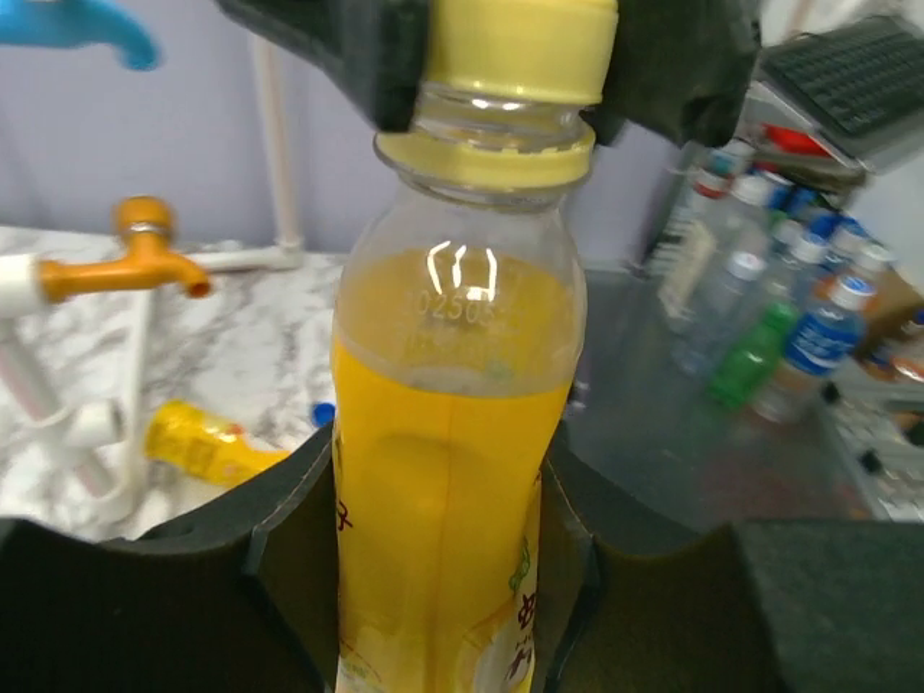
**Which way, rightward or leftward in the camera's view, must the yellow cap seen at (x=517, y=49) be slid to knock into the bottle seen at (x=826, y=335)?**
rightward

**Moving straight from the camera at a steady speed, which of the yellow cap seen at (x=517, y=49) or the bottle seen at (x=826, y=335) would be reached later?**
the bottle

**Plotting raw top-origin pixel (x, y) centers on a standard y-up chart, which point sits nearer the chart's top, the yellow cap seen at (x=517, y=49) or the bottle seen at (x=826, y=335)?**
the bottle

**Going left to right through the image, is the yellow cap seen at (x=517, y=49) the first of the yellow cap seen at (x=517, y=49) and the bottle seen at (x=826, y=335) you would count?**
yes

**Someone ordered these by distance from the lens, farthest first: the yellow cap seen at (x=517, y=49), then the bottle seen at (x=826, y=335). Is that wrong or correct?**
wrong

